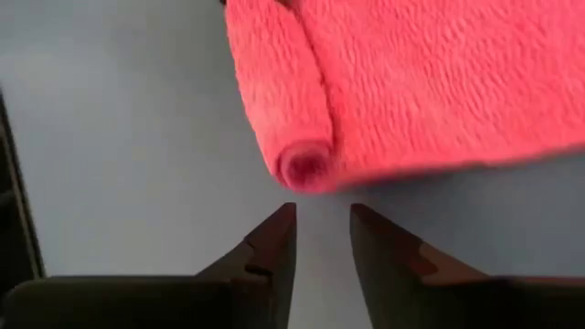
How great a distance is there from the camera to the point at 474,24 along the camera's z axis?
0.114 m

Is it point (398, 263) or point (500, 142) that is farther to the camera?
point (500, 142)

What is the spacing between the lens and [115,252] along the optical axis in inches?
8.49

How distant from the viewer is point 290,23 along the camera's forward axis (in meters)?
0.124

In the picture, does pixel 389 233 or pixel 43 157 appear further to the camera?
pixel 43 157

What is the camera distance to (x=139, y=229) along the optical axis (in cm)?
20.4

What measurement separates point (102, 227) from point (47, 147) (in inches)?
4.49

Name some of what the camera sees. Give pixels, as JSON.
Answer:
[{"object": "thin roll", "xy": [278, 91]}]

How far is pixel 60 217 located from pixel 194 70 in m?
0.188

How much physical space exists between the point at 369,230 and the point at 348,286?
6.2 centimetres

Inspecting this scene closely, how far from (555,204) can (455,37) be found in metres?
0.071

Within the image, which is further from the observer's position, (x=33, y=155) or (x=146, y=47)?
(x=33, y=155)

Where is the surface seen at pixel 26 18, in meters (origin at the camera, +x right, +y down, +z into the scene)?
(-0.275, -0.151, 0.301)

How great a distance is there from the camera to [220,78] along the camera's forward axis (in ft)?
0.570

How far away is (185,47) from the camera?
19.0 cm

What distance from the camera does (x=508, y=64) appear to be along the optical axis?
0.108 meters

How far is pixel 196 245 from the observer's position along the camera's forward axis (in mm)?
178

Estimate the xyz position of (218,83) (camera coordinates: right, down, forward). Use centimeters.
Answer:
(-4.4, -4.9, 17.4)
